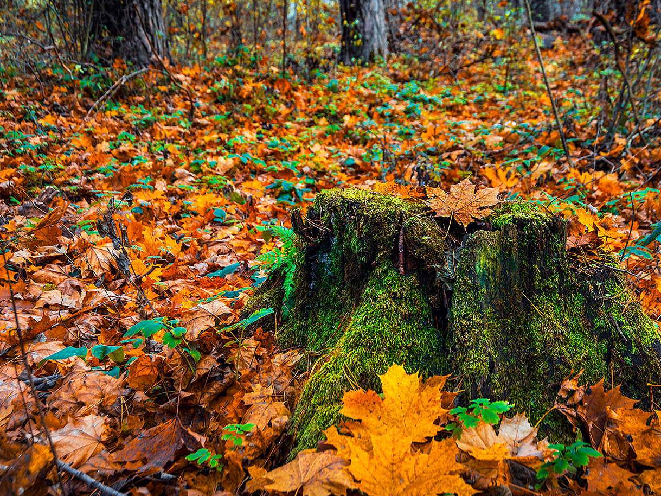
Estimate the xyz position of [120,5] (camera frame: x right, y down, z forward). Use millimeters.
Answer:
(-2877, -3392, 6466)

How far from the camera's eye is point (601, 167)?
3.96 m

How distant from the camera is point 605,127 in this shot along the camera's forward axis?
4.23m

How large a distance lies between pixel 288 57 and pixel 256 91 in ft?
6.09

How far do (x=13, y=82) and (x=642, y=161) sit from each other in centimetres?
745

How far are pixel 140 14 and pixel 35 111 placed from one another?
2.09 metres

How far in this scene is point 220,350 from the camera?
1.93m

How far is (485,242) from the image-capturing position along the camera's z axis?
1568mm

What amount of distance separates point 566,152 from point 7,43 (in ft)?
23.9

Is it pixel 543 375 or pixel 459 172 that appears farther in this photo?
pixel 459 172

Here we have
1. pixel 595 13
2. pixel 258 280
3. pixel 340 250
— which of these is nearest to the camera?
pixel 340 250

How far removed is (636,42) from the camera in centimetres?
465

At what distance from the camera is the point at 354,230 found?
1798mm

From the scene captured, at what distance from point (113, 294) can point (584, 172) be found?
3262 mm

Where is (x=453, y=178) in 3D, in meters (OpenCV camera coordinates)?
(0.99, -0.56, 3.51)

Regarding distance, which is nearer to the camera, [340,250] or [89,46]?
[340,250]

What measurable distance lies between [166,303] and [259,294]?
0.43 metres

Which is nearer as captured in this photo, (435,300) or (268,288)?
(435,300)

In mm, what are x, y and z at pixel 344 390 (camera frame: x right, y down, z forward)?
(57, 467, 1579)

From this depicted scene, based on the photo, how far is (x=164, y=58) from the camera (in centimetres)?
650

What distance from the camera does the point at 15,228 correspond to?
307 centimetres

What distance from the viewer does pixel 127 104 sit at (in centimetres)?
585

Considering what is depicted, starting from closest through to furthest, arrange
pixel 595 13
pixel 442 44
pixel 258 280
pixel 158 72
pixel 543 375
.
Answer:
1. pixel 543 375
2. pixel 258 280
3. pixel 595 13
4. pixel 158 72
5. pixel 442 44
